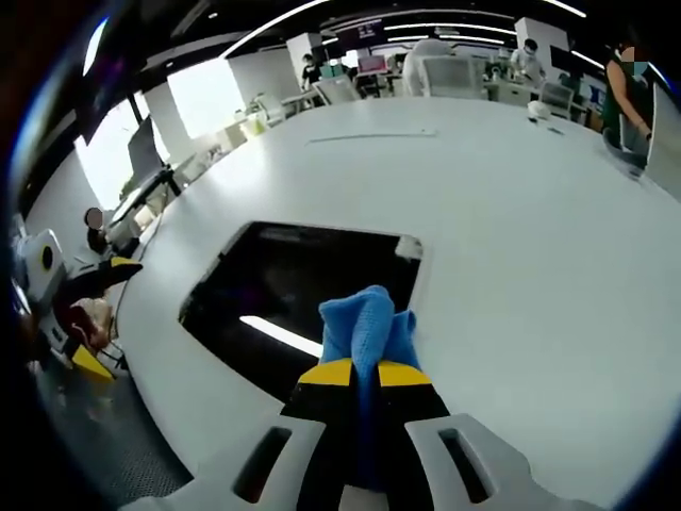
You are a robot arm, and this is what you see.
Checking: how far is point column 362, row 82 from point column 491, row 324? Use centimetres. Approximately 386.7 centimetres.
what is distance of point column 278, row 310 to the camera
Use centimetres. Approximately 16.9 centimetres.
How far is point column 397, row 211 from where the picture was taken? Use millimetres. Approximately 226 millimetres.
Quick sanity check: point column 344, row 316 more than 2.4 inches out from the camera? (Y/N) Y.
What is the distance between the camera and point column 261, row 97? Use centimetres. Approximately 269.2 centimetres.
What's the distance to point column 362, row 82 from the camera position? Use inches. Approximately 107.4 inches.
